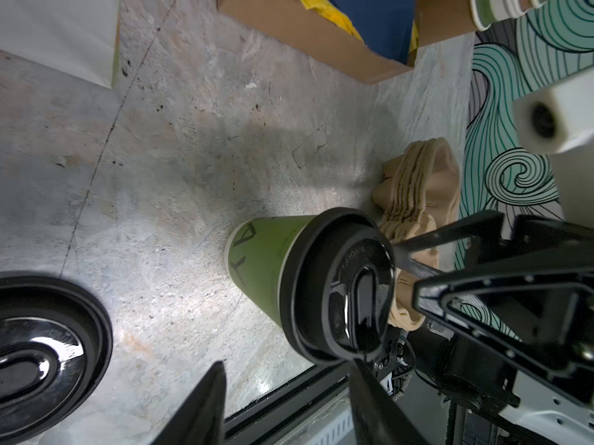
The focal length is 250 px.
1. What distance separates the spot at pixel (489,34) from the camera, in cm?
Roughly 58 cm from the viewpoint.
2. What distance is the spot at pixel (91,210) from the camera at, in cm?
Close to 15 cm.
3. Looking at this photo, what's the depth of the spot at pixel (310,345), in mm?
That's 136 mm.
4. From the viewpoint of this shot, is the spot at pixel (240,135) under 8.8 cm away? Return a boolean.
false
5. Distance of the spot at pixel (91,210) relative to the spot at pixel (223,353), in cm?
It comes to 15 cm.
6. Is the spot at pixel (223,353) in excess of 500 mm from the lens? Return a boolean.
false
